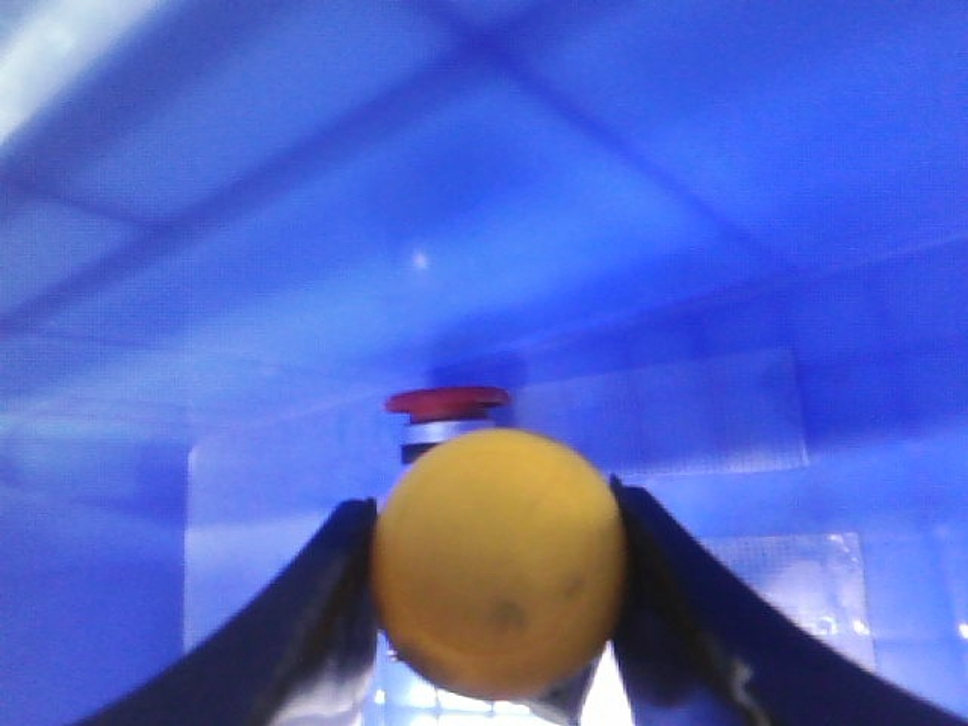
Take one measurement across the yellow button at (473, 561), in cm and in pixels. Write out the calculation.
Actual size ≈ 3.5 cm
Edges: (374, 554), (624, 574)
Apparent size = sqrt((624 - 374)^2 + (574 - 554)^2) = 251 px
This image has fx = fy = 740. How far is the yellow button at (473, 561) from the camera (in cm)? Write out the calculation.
Distance = focal length * actual size / apparent size = 740 * 3.5 / 251 = 10.3 cm
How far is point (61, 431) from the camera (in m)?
0.29
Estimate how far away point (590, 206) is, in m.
0.14
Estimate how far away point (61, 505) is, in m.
0.29
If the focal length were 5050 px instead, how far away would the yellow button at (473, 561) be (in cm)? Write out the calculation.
Distance = focal length * actual size / apparent size = 5050 * 3.5 / 251 = 70.4 cm
